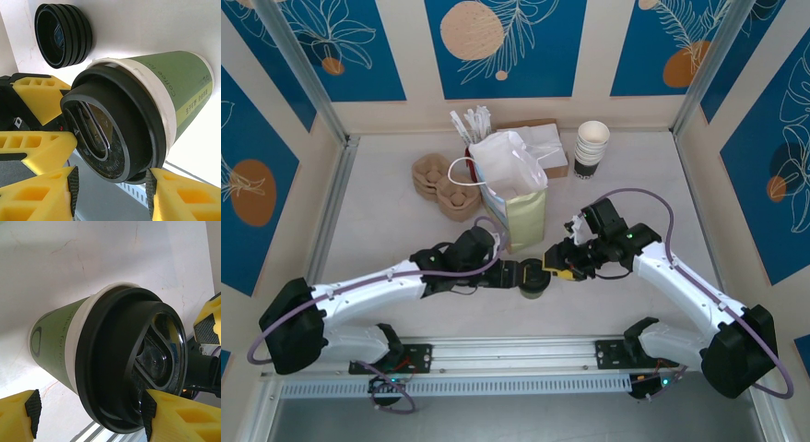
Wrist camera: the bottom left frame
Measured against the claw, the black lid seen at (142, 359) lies right.
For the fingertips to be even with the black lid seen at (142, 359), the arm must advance 18 mm.
